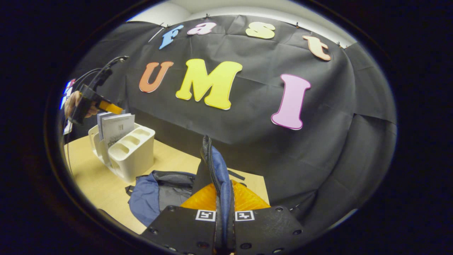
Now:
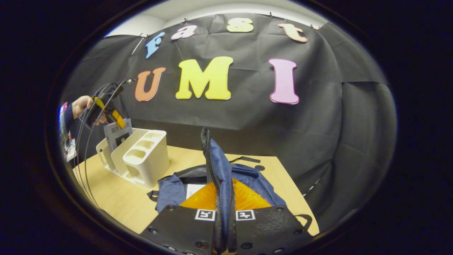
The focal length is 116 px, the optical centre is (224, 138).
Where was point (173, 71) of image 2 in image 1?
[180, 68]
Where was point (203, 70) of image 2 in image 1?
[208, 73]
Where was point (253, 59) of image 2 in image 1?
[264, 70]
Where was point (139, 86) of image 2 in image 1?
[145, 76]
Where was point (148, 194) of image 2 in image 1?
[126, 188]
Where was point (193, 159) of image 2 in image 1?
[179, 162]
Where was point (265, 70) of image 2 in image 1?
[274, 86]
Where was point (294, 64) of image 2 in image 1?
[308, 84]
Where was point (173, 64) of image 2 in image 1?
[181, 61]
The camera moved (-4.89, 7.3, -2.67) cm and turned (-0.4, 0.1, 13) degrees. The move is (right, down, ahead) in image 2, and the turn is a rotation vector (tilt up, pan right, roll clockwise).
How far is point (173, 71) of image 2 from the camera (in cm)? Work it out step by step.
Same point in image 1: (180, 68)
Lens distortion: too large to triangulate
Depth ≈ 62.2 cm
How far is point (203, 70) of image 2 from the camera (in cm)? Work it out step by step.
Same point in image 1: (208, 73)
Lens distortion: too large to triangulate
Depth ≈ 58.9 cm
